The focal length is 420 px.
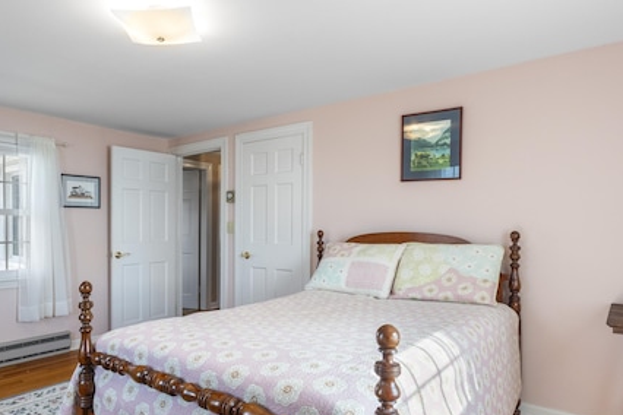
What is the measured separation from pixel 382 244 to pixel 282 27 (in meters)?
1.64

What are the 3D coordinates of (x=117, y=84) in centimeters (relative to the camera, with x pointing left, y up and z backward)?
(144, 91, -303)

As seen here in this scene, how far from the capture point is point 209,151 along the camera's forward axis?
4.56m

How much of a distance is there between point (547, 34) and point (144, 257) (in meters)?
3.95

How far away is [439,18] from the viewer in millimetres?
2218

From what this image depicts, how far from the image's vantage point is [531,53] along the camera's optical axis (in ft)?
8.84

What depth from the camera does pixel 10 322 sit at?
344cm

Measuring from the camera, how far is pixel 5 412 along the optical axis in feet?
8.09

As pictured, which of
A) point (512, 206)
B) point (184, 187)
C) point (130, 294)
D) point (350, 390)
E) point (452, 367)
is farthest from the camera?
point (184, 187)

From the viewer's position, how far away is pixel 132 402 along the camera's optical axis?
61.5 inches

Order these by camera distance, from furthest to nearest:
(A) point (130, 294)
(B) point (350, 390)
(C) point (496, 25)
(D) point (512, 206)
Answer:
(A) point (130, 294)
(D) point (512, 206)
(C) point (496, 25)
(B) point (350, 390)

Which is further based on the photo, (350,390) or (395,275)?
(395,275)

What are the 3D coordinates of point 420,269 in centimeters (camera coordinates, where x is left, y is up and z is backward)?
(-70, -41, -278)

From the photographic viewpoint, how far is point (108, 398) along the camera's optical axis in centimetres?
165

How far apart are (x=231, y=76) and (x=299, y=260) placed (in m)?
1.67

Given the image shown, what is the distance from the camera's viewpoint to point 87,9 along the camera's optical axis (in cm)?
199

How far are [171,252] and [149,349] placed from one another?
3.27 metres

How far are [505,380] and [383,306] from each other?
71cm

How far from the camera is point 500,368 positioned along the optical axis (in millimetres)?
2147

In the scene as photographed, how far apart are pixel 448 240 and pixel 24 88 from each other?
3315 millimetres

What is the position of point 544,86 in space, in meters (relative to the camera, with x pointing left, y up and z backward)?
(-1.43, 0.74, -2.76)

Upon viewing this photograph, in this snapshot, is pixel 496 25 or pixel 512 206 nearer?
pixel 496 25

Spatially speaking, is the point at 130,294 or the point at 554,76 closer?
the point at 554,76
